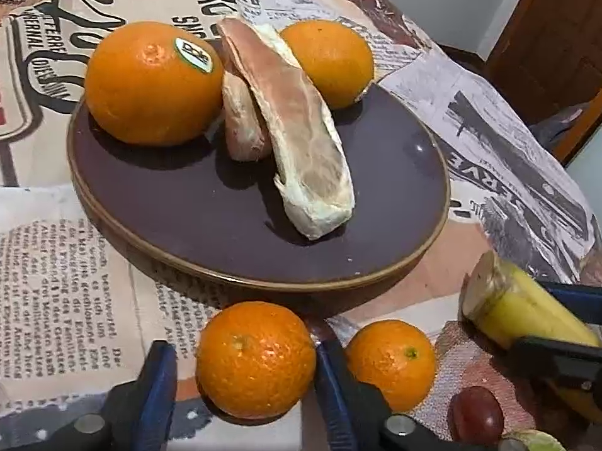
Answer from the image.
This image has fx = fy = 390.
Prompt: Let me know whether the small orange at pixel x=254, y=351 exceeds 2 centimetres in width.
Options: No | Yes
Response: Yes

